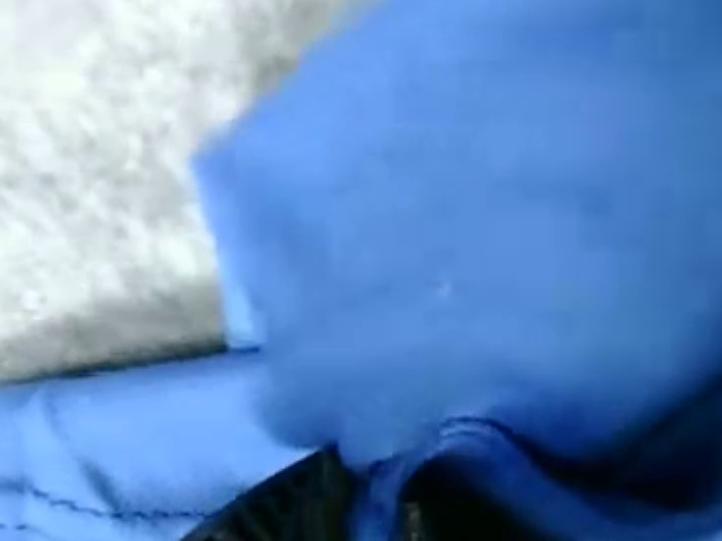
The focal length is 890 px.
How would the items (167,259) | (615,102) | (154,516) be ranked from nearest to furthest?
1. (615,102)
2. (167,259)
3. (154,516)

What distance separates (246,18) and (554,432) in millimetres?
63

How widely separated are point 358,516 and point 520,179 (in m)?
0.055

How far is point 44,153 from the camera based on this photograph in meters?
0.099

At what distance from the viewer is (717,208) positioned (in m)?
0.093

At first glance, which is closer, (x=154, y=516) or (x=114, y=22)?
(x=114, y=22)

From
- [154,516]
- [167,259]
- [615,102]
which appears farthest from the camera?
[154,516]

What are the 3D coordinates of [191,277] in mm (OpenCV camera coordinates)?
(-20, 1, 109)

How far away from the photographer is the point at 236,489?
5.02 inches

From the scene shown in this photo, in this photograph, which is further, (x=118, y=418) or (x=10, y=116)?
(x=118, y=418)

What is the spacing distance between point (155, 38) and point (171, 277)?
3.1cm

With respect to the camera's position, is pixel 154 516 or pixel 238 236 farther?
pixel 154 516

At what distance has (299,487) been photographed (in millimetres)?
117

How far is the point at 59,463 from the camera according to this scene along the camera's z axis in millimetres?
127

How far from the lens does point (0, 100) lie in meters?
0.095

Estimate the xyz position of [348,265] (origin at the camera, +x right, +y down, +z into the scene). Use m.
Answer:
(-0.001, -0.001, 0.102)

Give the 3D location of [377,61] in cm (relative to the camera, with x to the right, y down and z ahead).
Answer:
(0.2, -2.0, 8.7)

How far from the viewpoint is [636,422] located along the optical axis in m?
0.111

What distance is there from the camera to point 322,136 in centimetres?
9.2

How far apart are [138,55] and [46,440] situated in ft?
0.195

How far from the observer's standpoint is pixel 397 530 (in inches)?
4.68

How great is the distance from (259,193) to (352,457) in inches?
1.68

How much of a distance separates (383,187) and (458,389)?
0.031 metres
